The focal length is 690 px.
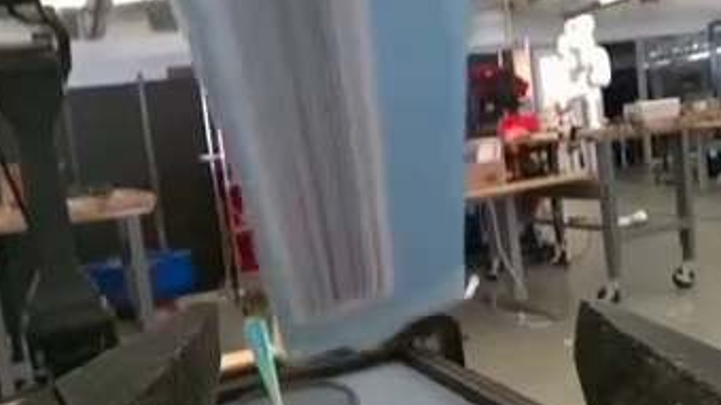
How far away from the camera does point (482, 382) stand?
691 millimetres

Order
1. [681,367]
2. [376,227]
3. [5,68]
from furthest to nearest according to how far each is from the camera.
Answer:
[5,68], [376,227], [681,367]

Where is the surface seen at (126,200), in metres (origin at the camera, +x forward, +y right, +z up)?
(2.968, -1.038, 0.009)

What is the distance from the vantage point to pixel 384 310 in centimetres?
16.8

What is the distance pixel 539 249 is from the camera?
452.3 centimetres

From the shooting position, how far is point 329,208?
148 millimetres

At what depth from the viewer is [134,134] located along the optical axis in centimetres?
412.9

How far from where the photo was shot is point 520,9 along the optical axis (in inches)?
197.32

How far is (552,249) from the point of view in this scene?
14.887ft

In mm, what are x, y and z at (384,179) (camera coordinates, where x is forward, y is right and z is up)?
(149, 5, 5)

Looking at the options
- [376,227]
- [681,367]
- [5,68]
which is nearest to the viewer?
[681,367]

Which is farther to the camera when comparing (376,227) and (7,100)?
(7,100)

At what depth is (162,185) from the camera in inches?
163.56

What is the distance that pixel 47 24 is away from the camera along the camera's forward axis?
61.7 centimetres

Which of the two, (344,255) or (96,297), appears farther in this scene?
(96,297)

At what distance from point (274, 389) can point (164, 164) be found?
386.4 centimetres

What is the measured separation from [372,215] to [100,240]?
357.9cm

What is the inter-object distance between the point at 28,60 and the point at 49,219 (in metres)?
0.157

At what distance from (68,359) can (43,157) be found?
205mm

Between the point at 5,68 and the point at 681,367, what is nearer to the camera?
the point at 681,367

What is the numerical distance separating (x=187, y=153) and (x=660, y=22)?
3.632m

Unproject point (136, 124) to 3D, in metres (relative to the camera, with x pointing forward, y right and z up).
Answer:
(4.136, -1.379, 0.481)

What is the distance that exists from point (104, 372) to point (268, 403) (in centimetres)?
42.6
